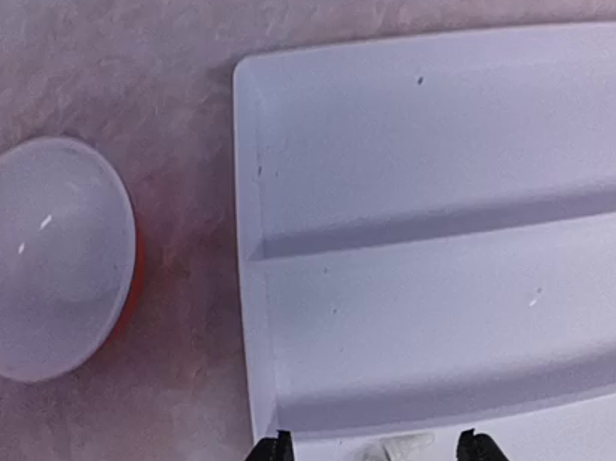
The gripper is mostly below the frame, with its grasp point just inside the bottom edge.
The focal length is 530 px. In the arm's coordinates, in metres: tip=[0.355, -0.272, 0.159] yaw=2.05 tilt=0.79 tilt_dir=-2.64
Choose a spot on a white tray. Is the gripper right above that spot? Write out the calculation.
White tray: at (510, 237)
Going straight down, the gripper lands at: (383, 407)
Error right in the picture ~ 0.066 m
Error up in the picture ~ 0.081 m
Picture right, in the arm's axes = (cos(yaw), sin(yaw)) = (cos(2.05), sin(2.05)) = (-0.461, 0.887)
Picture up, in the arm's axes = (-sin(yaw), cos(yaw)) = (-0.887, -0.461)
Move = error right * picture right + error up * picture up = 0.066 * (-0.461, 0.887) + 0.081 * (-0.887, -0.461) = (-0.102, 0.021) m
Goal = tip + move = (0.355, -0.272) + (-0.102, 0.021) = (0.253, -0.251) m
Distance to move = sqrt((-0.102)**2 + 0.021**2) = 0.104 m
Lined up (within 0.02 m)? 0.104 >= 0.02, so no
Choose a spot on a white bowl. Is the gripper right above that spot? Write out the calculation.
White bowl: at (41, 259)
Going straight down, the gripper lands at: (383, 407)
Error right in the picture ~ -0.182 m
Error up in the picture ~ 0.071 m
Picture right, in the arm's axes = (cos(yaw), sin(yaw)) = (cos(2.05), sin(2.05)) = (-0.461, 0.887)
Picture up, in the arm's axes = (-sin(yaw), cos(yaw)) = (-0.887, -0.461)
Move = error right * picture right + error up * picture up = -0.182 * (-0.461, 0.887) + 0.071 * (-0.887, -0.461) = (0.021, -0.194) m
Goal = tip + move = (0.355, -0.272) + (0.021, -0.194) = (0.376, -0.466) m
Distance to move = sqrt(0.021**2 + (-0.194)**2) = 0.195 m
Lined up (within 0.02 m)? 0.195 >= 0.02, so no
